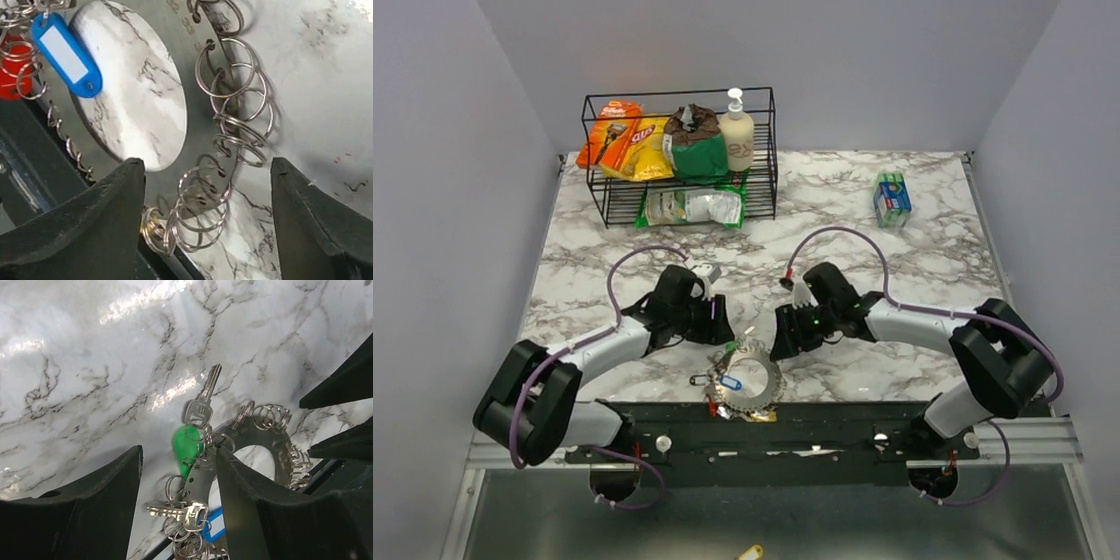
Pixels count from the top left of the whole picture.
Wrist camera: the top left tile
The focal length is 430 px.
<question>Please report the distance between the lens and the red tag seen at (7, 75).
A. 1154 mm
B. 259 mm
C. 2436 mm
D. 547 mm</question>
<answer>B. 259 mm</answer>
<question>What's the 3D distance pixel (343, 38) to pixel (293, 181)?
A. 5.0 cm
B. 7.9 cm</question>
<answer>A. 5.0 cm</answer>
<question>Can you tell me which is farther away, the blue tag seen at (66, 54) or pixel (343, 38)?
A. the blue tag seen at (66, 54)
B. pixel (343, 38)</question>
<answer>A. the blue tag seen at (66, 54)</answer>
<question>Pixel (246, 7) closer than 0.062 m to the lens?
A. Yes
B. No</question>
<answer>B. No</answer>
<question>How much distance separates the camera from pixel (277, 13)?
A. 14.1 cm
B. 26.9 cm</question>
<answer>A. 14.1 cm</answer>
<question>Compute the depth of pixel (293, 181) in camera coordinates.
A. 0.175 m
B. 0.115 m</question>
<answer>B. 0.115 m</answer>
